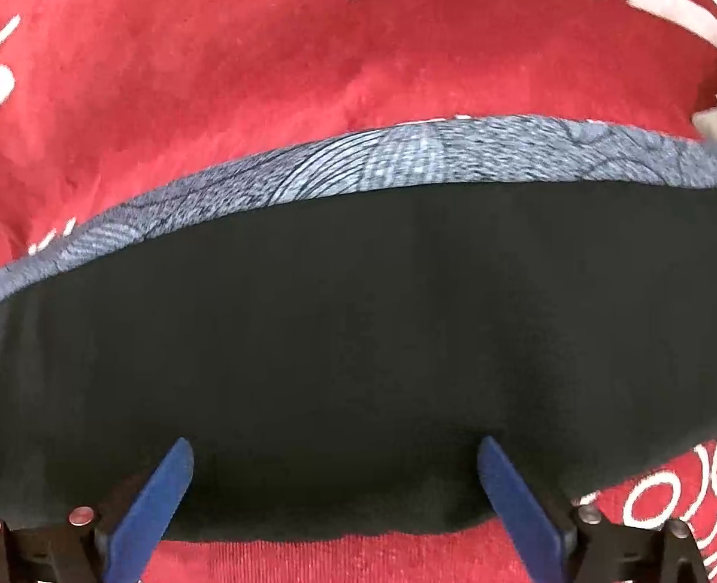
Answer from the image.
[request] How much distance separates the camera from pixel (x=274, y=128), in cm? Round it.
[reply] ~20 centimetres.
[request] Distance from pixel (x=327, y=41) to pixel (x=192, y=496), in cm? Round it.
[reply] ~24 centimetres.
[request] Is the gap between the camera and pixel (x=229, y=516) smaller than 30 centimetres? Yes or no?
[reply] Yes.
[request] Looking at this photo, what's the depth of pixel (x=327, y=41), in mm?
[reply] ~177 millimetres.
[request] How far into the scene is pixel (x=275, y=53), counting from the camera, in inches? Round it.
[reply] ~7 inches.
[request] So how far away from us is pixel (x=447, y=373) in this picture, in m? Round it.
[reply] ~0.12 metres.
